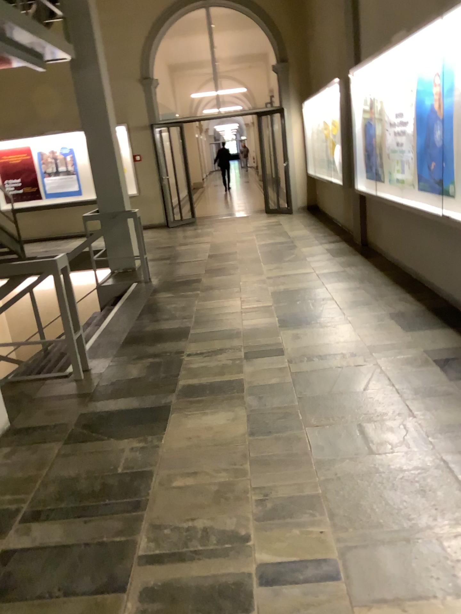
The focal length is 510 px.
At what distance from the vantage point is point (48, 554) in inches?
80.3

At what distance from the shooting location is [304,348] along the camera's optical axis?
3.73 m

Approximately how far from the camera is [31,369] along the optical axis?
4.01 meters

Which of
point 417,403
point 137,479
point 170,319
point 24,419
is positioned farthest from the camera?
point 170,319

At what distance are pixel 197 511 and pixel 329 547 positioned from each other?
1.91 ft

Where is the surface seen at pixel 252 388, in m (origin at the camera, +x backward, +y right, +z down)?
(-3.22, 0.13, 0.53)

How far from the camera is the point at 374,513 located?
6.69ft

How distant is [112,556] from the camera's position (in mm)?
1978

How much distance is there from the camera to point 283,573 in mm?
1796

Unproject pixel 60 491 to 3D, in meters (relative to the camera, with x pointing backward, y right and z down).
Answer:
(-2.42, -0.82, 0.89)

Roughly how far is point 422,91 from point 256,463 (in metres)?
3.39

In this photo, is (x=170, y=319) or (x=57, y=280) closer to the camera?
(x=57, y=280)

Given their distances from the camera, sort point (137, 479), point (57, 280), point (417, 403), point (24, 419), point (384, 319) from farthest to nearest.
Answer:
1. point (384, 319)
2. point (57, 280)
3. point (24, 419)
4. point (417, 403)
5. point (137, 479)

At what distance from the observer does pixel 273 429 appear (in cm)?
273

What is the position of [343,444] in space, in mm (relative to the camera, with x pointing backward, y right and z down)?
(-2523, 555, 687)

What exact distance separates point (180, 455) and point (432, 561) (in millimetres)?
1268

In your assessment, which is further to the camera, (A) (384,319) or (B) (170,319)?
(B) (170,319)

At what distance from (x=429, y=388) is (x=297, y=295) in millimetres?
2177

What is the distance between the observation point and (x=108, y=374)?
3.72 metres

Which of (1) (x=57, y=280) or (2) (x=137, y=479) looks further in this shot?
(1) (x=57, y=280)

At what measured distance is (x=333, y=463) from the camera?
7.82 feet

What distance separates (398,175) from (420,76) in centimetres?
95

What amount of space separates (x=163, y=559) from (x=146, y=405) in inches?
52.1
